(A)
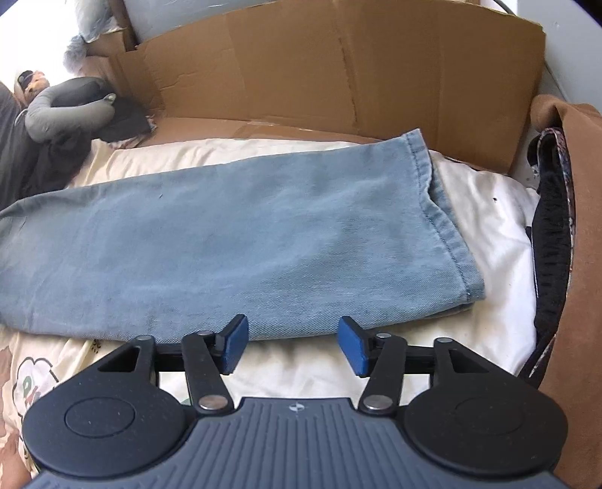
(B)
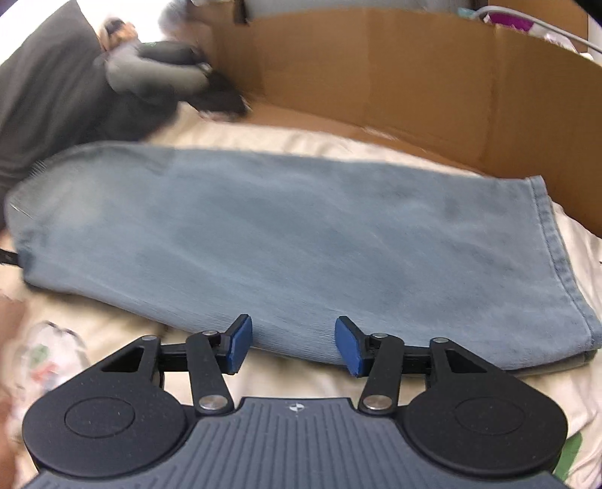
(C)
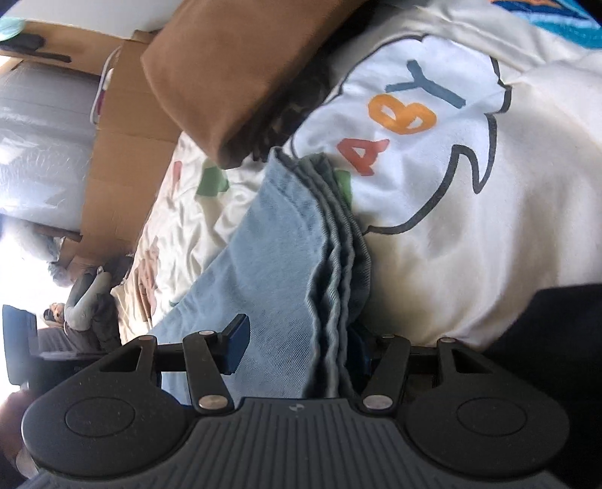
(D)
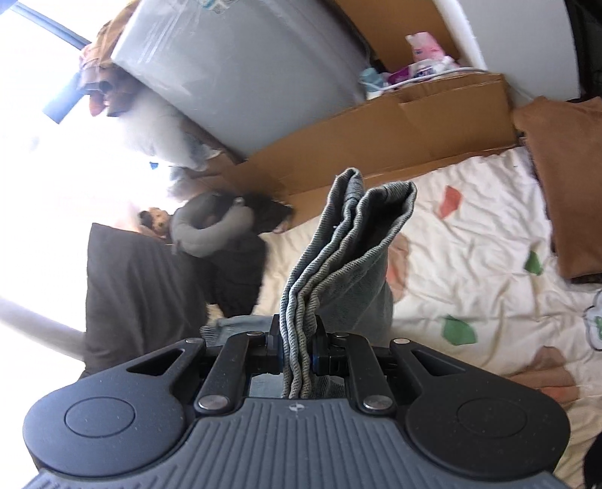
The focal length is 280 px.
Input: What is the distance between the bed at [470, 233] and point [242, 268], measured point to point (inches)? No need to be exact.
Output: 24 inches
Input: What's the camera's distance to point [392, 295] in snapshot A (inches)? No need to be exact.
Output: 8 inches
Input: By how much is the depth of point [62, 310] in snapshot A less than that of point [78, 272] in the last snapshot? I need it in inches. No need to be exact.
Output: 19 inches
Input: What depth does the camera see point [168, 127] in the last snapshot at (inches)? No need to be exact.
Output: 28 inches
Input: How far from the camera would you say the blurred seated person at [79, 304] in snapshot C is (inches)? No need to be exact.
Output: 29 inches
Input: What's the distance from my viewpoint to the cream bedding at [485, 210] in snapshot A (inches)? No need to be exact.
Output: 9 inches
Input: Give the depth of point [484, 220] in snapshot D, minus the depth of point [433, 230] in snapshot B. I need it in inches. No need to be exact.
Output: 11 inches
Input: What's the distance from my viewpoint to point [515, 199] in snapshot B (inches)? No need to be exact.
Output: 9 inches
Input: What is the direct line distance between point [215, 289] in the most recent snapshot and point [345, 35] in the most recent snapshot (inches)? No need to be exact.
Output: 35 inches
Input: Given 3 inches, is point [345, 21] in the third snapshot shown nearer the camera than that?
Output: no
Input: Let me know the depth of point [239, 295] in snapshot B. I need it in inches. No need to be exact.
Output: 7 inches
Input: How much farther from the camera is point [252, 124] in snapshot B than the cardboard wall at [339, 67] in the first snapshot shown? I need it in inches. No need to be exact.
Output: 9 inches
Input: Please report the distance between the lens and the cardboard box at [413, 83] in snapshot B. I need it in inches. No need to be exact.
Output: 13 inches
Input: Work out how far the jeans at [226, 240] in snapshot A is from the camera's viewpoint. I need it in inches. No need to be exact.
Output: 11 inches
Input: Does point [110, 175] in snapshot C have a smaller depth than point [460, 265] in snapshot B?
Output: no
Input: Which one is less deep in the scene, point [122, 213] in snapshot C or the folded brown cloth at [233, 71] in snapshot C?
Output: the folded brown cloth at [233, 71] in snapshot C
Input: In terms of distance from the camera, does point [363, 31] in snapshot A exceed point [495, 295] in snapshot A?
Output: yes
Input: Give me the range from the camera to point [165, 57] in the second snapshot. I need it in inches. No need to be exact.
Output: 21 inches
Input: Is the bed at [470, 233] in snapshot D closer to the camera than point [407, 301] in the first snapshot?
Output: no
